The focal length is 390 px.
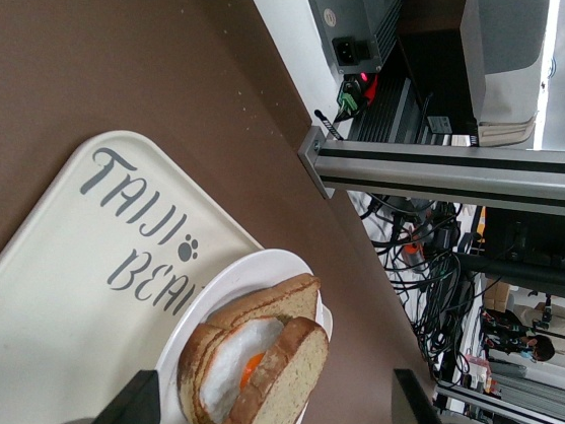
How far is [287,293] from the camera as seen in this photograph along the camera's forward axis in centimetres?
34.1

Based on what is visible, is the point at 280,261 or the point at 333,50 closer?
the point at 280,261

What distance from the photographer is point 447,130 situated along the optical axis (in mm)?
573

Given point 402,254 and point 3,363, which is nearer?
point 3,363

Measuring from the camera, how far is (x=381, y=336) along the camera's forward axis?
708mm

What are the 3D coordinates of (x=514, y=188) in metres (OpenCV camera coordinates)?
(0.190, -0.020, 0.313)

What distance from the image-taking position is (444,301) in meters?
1.04

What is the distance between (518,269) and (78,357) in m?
0.93

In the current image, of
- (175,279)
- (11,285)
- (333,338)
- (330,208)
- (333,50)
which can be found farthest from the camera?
(333,338)

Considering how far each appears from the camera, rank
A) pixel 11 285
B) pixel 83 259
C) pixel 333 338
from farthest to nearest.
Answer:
1. pixel 333 338
2. pixel 83 259
3. pixel 11 285

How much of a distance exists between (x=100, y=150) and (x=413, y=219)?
0.52 m

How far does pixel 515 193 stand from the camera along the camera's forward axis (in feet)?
1.04

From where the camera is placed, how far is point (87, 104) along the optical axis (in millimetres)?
219

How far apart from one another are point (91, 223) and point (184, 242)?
0.07 meters

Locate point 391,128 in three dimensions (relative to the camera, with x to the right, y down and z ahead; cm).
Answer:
(13.3, -10.2, 47.8)

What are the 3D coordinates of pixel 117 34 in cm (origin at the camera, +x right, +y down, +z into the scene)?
(-9.3, -9.9, 22.9)

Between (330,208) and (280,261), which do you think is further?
(330,208)

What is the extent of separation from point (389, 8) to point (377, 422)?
2.404 feet

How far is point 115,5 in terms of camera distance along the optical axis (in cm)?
22.6

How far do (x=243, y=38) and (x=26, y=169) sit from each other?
0.19 metres

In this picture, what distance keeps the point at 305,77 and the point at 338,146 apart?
7.6cm

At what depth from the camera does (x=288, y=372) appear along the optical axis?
0.29m

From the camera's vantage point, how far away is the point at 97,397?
24.1 cm
